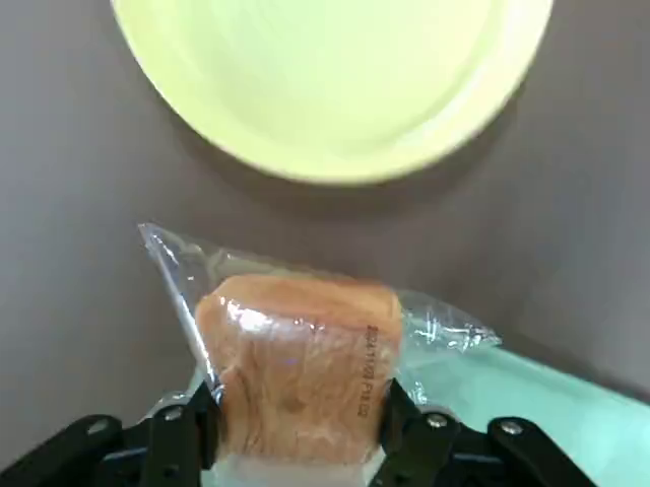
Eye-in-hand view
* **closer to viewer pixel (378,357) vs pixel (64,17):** Pixel (378,357)
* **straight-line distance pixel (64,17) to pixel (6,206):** 9.2 centimetres
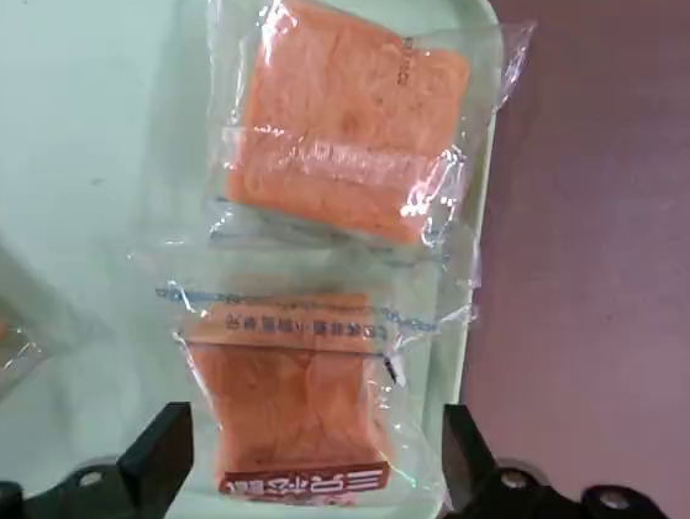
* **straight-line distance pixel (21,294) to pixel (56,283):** 1.6 centimetres
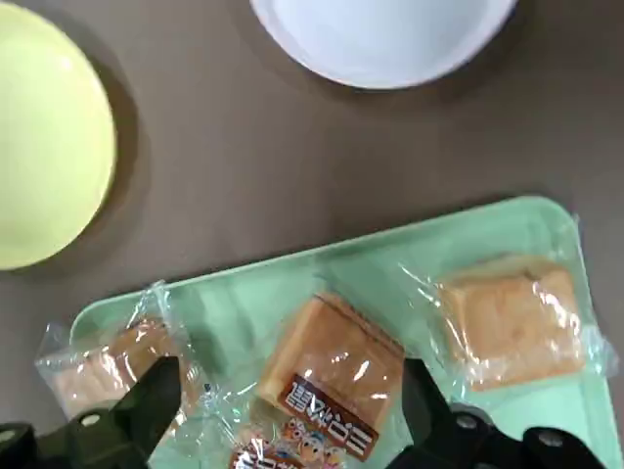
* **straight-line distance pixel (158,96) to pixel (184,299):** 14.9 centimetres
